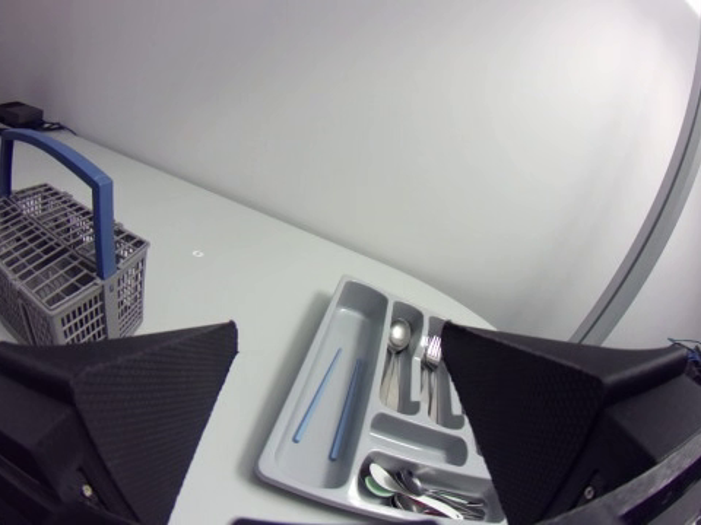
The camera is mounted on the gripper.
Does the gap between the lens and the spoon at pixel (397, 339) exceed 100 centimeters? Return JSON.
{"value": false}
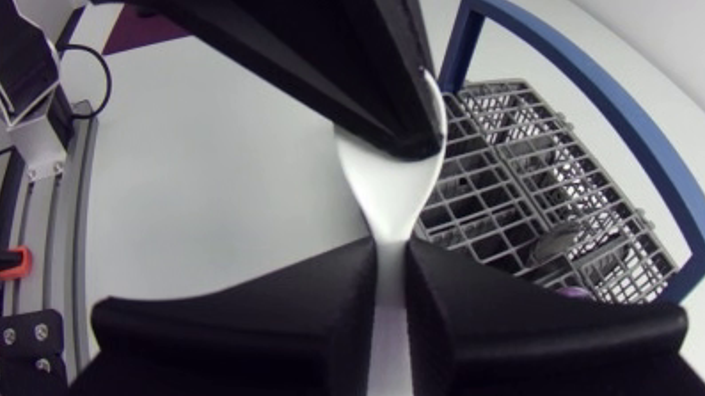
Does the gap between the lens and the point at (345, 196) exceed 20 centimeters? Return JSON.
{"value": true}
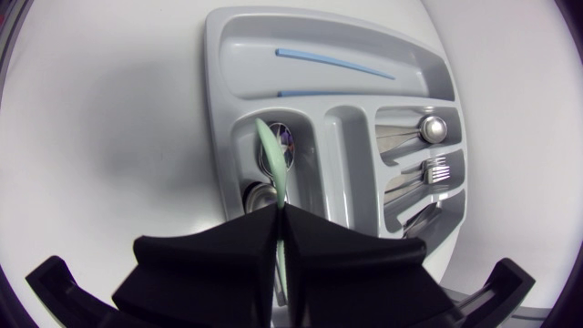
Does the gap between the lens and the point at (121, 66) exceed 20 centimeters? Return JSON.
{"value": false}
